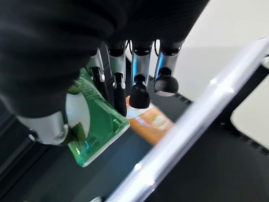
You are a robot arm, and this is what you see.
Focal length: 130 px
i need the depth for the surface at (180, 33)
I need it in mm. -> 74 millimeters
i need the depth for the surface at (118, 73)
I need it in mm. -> 137 millimeters
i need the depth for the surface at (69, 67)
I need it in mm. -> 61 millimeters
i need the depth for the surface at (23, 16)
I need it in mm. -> 41 millimeters
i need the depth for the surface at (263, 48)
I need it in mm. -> 251 millimeters
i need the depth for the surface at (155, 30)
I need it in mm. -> 70 millimeters
